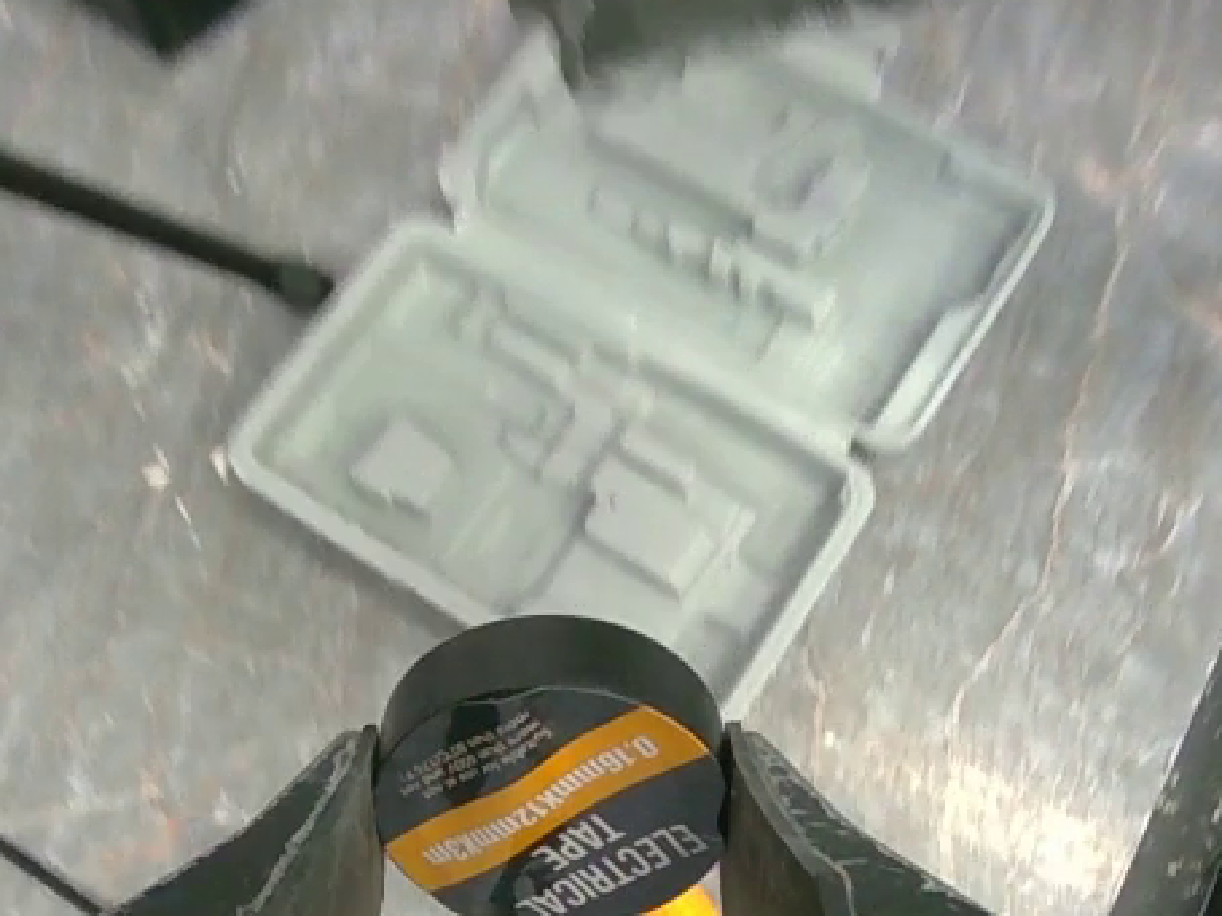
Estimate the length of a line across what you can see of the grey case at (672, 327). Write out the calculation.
Physical span: about 18.8 cm
Edge pixels: (443, 182), (869, 453)
Span in the image = sqrt((869 - 443)^2 + (453 - 182)^2) = 505 px
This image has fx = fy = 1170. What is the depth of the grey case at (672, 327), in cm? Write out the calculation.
Distance = focal length * physical span / span in the image = 1170 * 18.8 / 505 = 43.6 cm
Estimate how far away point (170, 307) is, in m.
0.448
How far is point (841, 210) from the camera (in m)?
0.430
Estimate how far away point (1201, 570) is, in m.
0.410
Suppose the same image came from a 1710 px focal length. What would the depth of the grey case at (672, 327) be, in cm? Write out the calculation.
Distance = focal length * physical span / span in the image = 1710 * 18.8 / 505 = 63.7 cm
